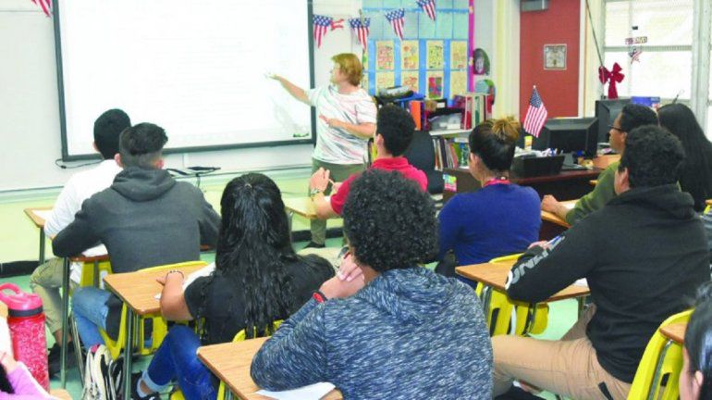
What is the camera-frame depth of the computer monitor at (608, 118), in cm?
621.9
